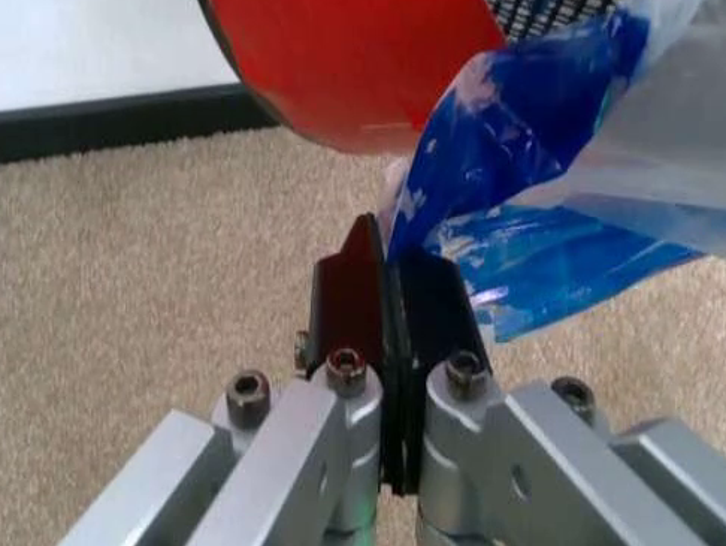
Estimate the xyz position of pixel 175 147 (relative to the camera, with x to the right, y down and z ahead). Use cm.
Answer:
(-20.7, -10.4, 51.7)

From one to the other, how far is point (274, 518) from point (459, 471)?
0.136 ft

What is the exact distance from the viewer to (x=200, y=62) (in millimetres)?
474

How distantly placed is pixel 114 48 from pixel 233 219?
0.166 metres

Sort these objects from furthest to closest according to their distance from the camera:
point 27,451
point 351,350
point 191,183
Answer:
point 191,183 > point 27,451 > point 351,350

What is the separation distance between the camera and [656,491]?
0.075 meters

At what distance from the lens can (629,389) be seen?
1.482 ft

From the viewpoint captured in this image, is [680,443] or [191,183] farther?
[191,183]

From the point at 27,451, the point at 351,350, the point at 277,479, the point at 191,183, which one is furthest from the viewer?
the point at 191,183

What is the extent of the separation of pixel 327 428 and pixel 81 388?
1.361ft

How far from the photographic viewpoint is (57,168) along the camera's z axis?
488 millimetres

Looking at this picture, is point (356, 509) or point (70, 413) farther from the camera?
point (70, 413)

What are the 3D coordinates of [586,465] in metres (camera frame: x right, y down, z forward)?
(0.031, 0.020, 0.069)

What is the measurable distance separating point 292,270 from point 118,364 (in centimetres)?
17.1

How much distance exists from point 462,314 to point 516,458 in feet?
0.108

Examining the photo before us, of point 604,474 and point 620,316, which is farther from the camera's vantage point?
point 620,316

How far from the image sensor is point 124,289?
452 mm

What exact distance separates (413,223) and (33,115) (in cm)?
49.1

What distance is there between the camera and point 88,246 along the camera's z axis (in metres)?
0.463

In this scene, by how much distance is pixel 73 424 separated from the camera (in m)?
0.400

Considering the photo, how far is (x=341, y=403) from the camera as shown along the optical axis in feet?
0.275

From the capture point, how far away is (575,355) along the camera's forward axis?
1.503ft

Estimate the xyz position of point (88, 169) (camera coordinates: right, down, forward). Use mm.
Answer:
(-291, -82, 493)
